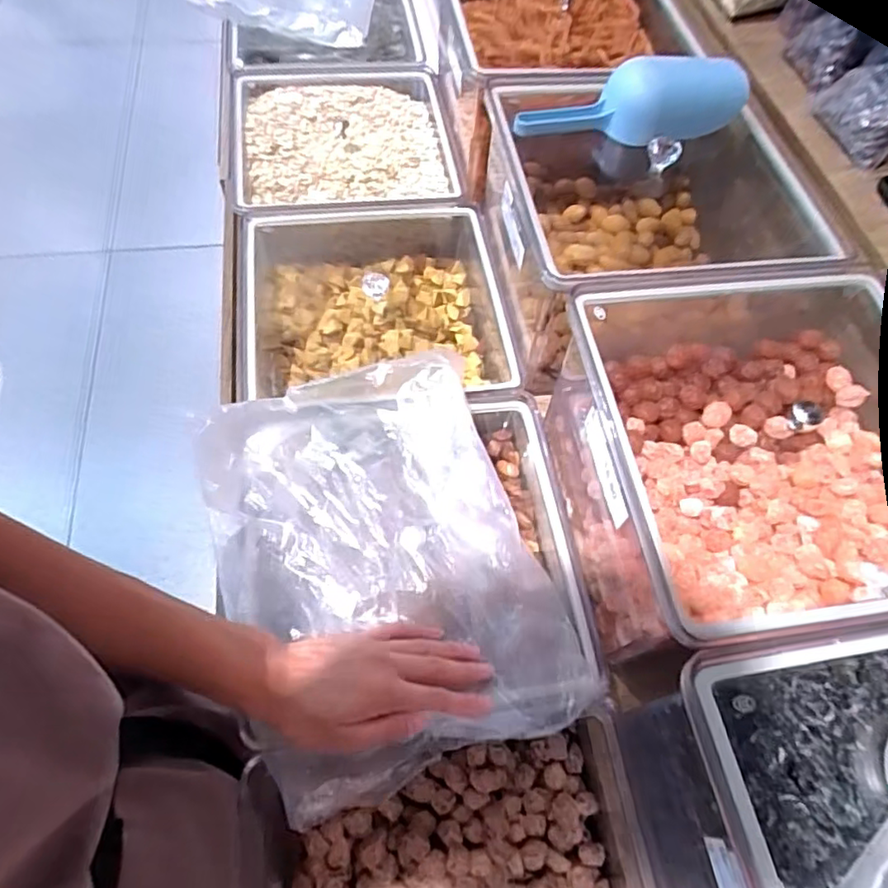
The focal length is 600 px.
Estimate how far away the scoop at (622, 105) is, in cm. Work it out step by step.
Edges: (517, 114), (741, 112)
Actual size ≈ 22.7 cm
Apparent size = sqrt((741 - 517)^2 + (114 - 112)^2) = 224 px
Depth = focal length * actual size / apparent size = 600 * 22.7 / 224 = 60.8 cm
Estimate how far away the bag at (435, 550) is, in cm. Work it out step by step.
Edges: (233, 403), (386, 797)
Actual size ≈ 36.4 cm
Apparent size = sqrt((386 - 233)^2 + (797 - 403)^2) = 423 px
Depth = focal length * actual size / apparent size = 600 * 36.4 / 423 = 51.6 cm
